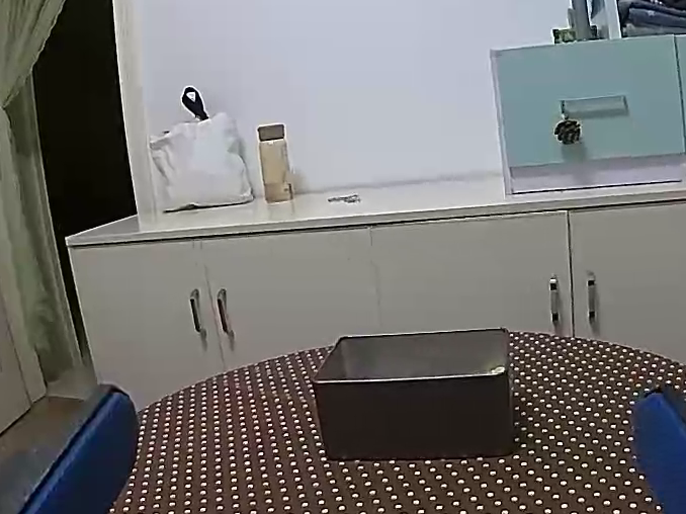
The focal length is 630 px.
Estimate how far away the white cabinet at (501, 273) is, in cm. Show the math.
Real size: about 36.6 cm
Endpoints: (376, 282), (569, 269)
Size in pixels = sqrt((569 - 376)^2 + (282 - 269)^2) = 193 px
Depth = focal length * real size / size in pixels = 630 * 36.6 / 193 = 119.5 cm
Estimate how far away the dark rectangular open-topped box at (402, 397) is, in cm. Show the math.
Real size: about 14.1 cm
Endpoints: (315, 402), (511, 392)
Size in pixels = sqrt((511 - 315)^2 + (402 - 392)^2) = 196 px
Depth = focal length * real size / size in pixels = 630 * 14.1 / 196 = 45.3 cm
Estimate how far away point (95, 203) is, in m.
2.346
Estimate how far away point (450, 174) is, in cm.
160.7
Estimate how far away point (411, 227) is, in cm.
117.9
